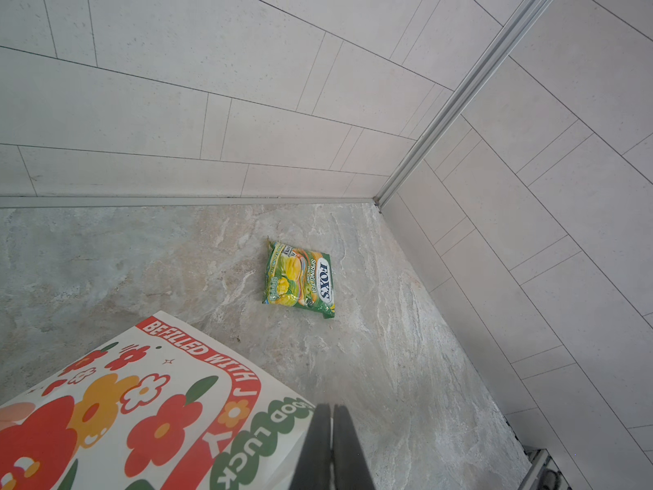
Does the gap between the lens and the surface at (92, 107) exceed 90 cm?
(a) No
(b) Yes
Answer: a
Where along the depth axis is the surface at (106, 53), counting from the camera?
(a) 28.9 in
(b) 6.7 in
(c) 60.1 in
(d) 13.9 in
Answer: d
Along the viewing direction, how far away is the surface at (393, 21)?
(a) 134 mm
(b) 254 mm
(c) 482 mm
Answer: c
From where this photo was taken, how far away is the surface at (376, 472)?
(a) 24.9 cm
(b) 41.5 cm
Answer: b
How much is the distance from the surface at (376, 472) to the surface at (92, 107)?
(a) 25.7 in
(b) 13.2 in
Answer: a
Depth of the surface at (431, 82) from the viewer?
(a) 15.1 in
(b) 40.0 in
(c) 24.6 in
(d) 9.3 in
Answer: c
